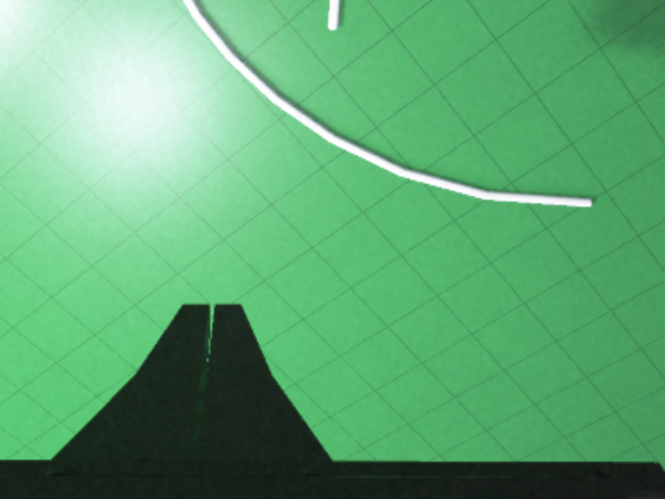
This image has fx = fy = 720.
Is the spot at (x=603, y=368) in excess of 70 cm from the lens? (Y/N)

N

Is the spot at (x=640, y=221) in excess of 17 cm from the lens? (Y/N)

Y

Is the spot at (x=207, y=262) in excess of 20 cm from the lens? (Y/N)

Y

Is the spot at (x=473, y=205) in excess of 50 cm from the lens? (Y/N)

N

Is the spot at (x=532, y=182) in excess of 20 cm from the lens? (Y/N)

Y

